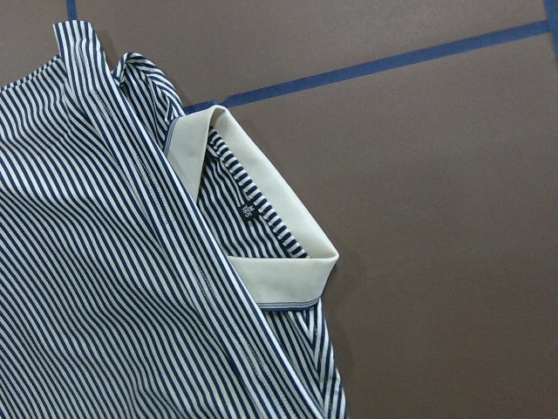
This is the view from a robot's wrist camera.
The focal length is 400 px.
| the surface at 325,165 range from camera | 0.32 m. |
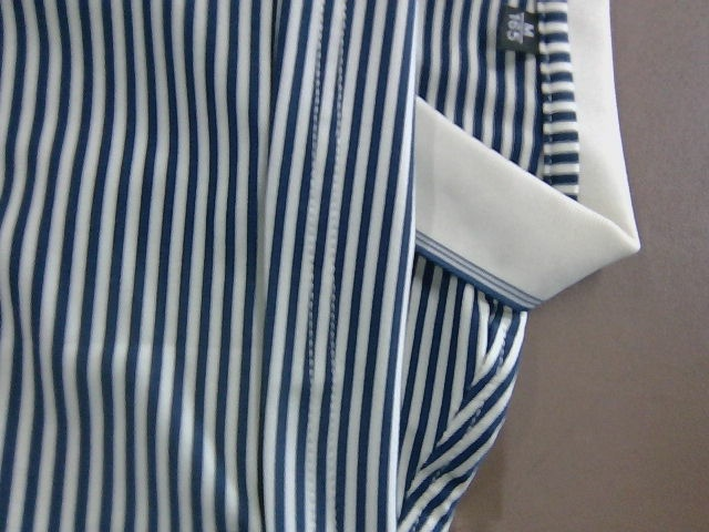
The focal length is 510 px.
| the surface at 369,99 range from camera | 0.15 m. |
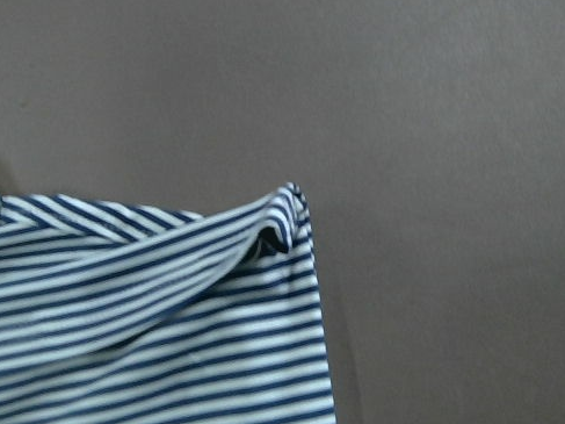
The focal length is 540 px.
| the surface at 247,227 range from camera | 0.21 m. |
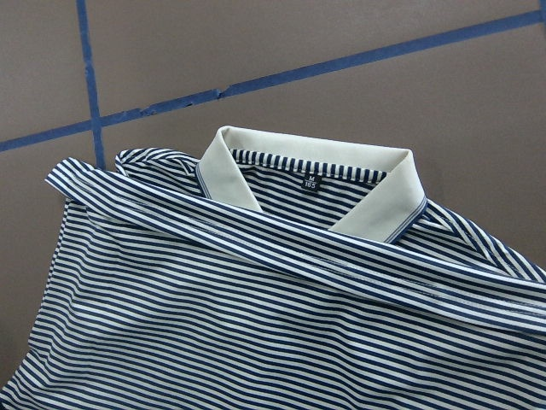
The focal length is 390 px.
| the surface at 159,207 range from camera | 0.33 m. |
